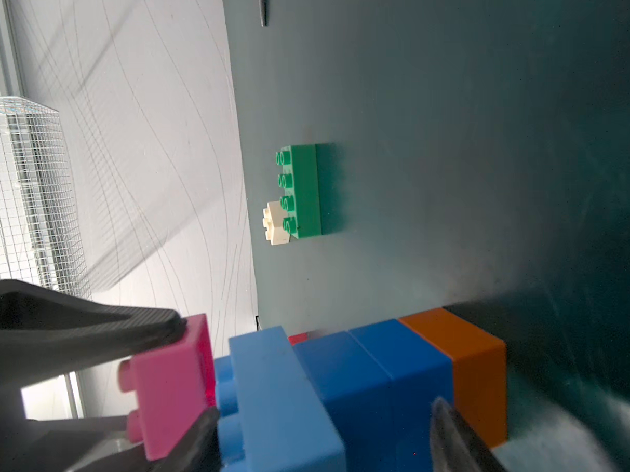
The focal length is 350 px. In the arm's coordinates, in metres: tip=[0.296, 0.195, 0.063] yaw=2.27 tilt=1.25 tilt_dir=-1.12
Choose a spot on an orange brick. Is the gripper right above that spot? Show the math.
Orange brick: pixel (471, 372)
Going straight down, the gripper lands at: (487, 385)
Gap right in the image ≈ 0.007 m, after correcting for the viewing angle (in raw pixels, the point is left of the landing spot)
Gap up in the image ≈ 0.011 m
Image right, in the arm's axes = (cos(yaw), sin(yaw)) = (cos(2.27), sin(2.27)) = (-0.644, 0.765)
Image up, in the arm's axes = (-sin(yaw), cos(yaw)) = (-0.765, -0.644)
Move = gap right × image right + gap up × image up = 0.007 × (-0.644, 0.765) + 0.011 × (-0.765, -0.644) = (-0.013, -0.002) m
Goal = tip + move = (0.296, 0.195) + (-0.013, -0.002) = (0.283, 0.193) m
Length of the move = √((-0.013)² + (-0.002)²) = 0.013 m
Lined up (within 0.02 m)? 0.013 < 0.02, so yes
